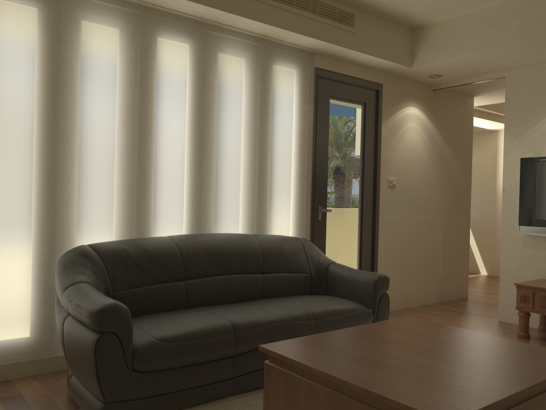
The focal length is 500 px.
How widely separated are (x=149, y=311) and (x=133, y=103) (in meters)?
1.50

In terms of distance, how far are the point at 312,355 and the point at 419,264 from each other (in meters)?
3.87

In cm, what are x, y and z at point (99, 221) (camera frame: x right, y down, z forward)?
(-122, 12, 353)

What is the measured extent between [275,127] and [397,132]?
175 cm

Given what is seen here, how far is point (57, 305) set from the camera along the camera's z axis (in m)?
3.10

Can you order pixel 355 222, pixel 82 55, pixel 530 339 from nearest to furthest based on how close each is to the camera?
pixel 82 55 < pixel 530 339 < pixel 355 222

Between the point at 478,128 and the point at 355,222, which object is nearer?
the point at 355,222

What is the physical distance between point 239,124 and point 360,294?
171 cm

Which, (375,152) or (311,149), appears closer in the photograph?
(311,149)

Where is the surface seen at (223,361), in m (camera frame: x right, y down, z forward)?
(-0.29, 0.93, 2.98)

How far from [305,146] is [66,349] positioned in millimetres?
2728

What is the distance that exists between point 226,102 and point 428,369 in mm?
2740

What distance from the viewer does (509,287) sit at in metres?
5.16

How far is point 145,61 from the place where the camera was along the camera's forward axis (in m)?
3.72

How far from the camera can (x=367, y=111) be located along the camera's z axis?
5.30 meters

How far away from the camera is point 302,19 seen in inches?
168

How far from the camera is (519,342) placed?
263cm

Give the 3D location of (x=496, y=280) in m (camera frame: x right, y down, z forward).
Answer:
(3.62, 1.22, 8.15)

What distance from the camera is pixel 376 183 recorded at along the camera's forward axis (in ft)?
17.6

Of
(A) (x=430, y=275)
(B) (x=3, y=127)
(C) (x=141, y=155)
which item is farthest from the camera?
(A) (x=430, y=275)

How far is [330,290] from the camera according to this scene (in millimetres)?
4156

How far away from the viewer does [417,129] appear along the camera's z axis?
5800mm

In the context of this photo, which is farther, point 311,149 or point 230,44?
point 311,149
